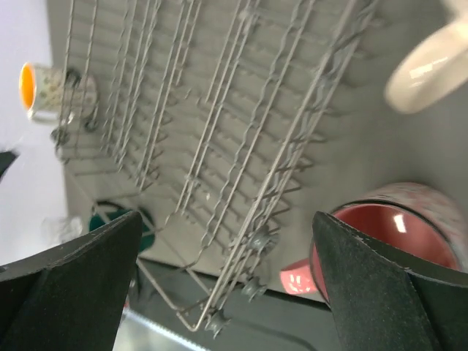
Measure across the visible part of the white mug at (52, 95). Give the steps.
True size ≈ 14.4 cm
Endpoints: (20, 91), (96, 102)
Apparent size = √((96 - 20)² + (102 - 91)²) = 77 px
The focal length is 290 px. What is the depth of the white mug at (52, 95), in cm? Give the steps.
Distance from the camera = focal length · true size / apparent size = 290 · 14.4 / 77 = 54.2 cm
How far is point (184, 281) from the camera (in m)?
0.473
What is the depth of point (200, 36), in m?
0.400
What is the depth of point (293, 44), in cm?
31.3
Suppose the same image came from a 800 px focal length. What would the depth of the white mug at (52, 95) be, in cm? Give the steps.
Distance from the camera = focal length · true size / apparent size = 800 · 14.4 / 77 = 149.6 cm
